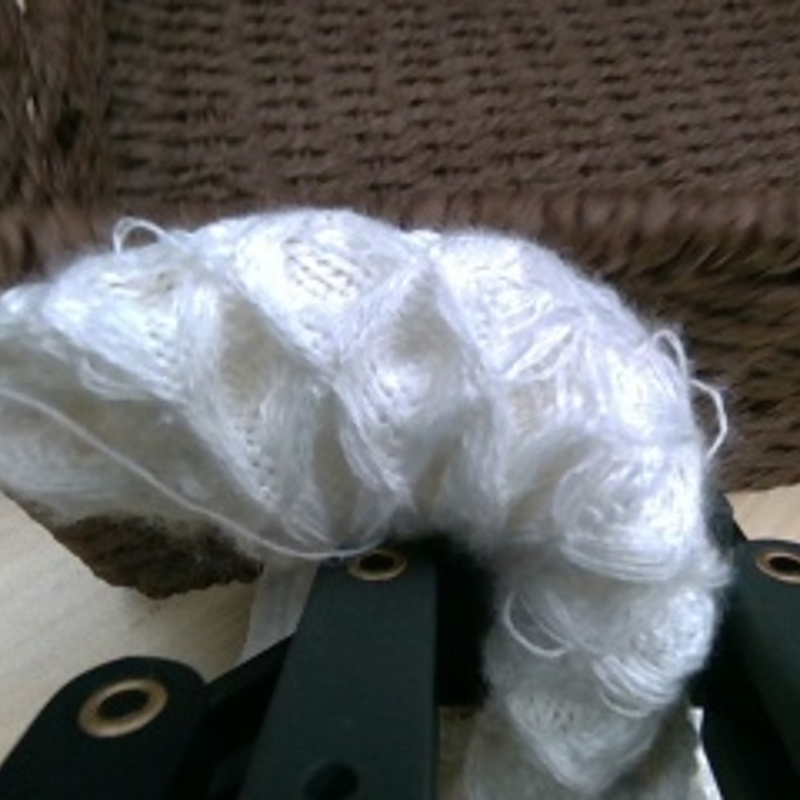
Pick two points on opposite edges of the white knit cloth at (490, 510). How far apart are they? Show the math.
Real size ≈ 6.6 cm
Opposite edges: (103, 253), (705, 653)
Size in the image = √((705 − 103)² + (653 − 253)²) = 723 px
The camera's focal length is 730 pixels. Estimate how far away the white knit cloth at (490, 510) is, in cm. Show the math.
Distance from the camera = focal length × real size ÷ size in the image = 730 × 6.6 ÷ 723 = 6.7 cm
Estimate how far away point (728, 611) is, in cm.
7.0
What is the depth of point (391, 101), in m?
0.260
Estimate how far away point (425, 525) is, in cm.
7.4
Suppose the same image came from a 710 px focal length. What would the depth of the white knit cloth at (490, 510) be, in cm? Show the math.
Distance from the camera = focal length × real size ÷ size in the image = 710 × 6.6 ÷ 723 = 6.5 cm
